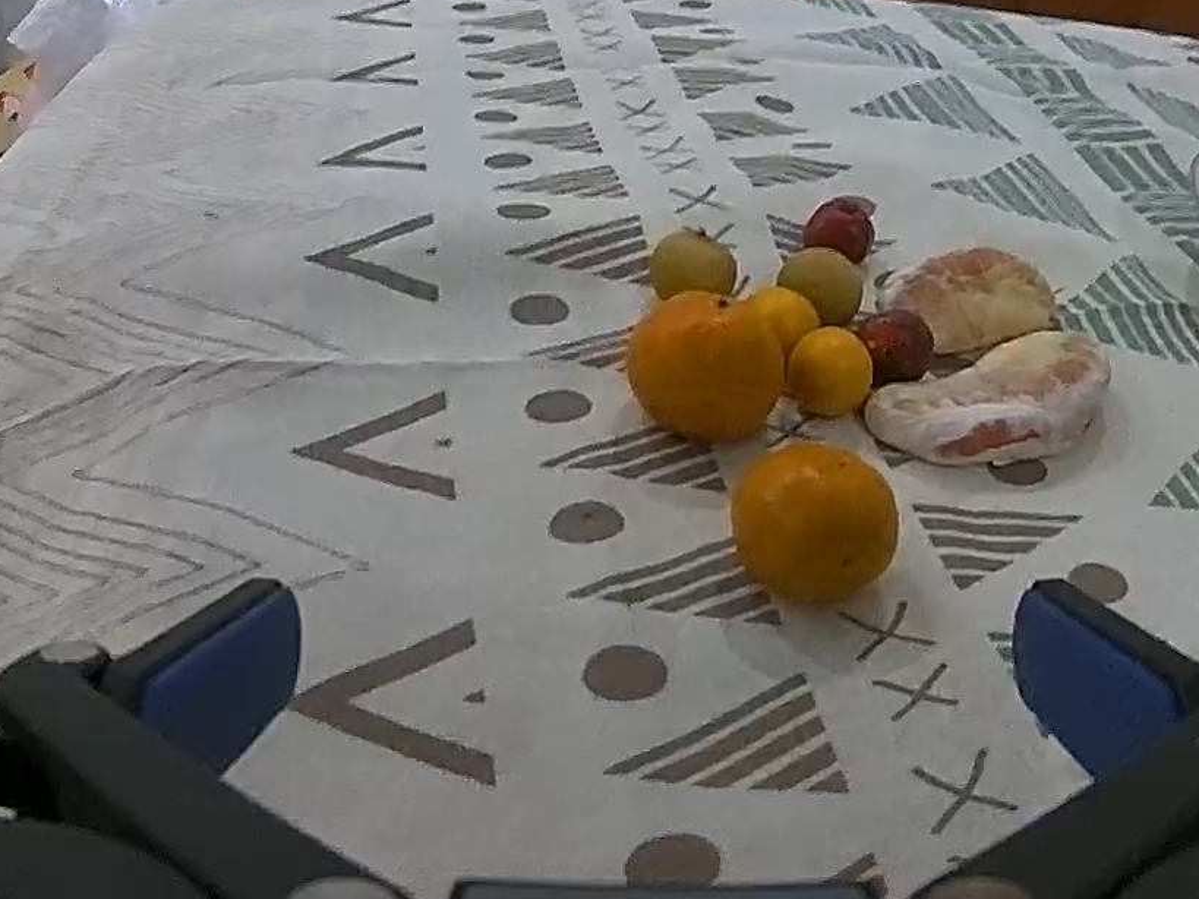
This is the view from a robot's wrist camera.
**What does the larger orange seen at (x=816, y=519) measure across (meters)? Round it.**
About 0.04 m.

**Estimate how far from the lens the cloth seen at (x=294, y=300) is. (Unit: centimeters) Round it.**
I'd say 33 cm.

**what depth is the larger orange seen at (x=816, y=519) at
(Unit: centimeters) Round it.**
Depth: 24 cm.

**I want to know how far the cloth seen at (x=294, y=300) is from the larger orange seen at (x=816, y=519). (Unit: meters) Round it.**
They're about 0.18 m apart.

